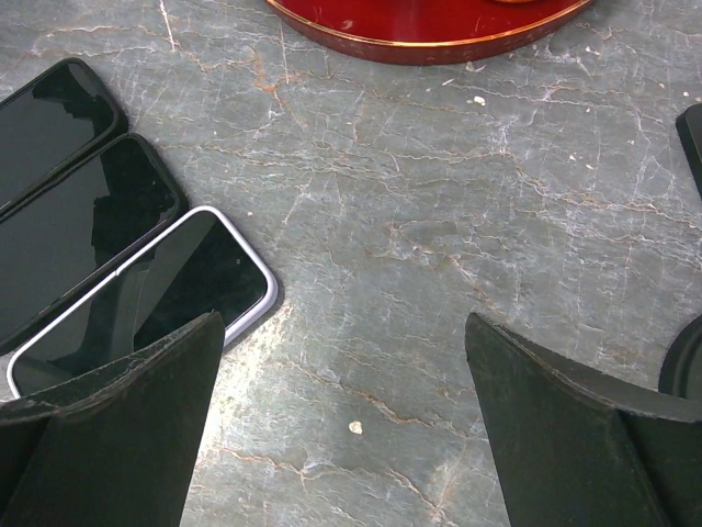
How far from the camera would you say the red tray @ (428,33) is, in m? 0.271 metres.
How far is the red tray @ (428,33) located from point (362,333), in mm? 193 millimetres.
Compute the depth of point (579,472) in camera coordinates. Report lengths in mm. 78 millimetres.
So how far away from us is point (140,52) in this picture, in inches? 11.8 inches.
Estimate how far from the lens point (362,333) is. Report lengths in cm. 23.3 centimetres.
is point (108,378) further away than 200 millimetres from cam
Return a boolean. False
